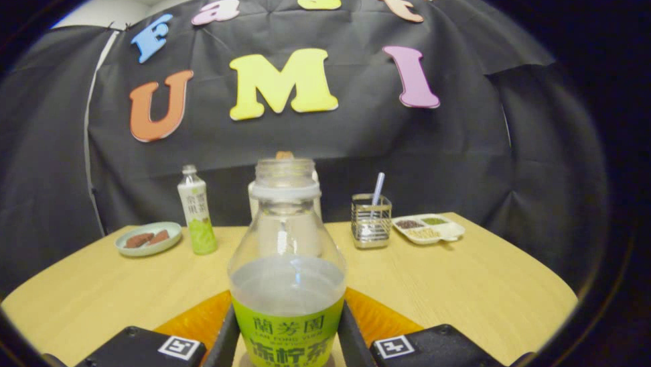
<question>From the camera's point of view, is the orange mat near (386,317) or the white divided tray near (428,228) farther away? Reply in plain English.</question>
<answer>The white divided tray, I'd say.</answer>
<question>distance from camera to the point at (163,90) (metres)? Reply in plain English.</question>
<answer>Roughly 0.560 m from the viewpoint.</answer>
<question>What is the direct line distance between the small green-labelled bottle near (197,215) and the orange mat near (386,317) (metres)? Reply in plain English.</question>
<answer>0.393 m</answer>
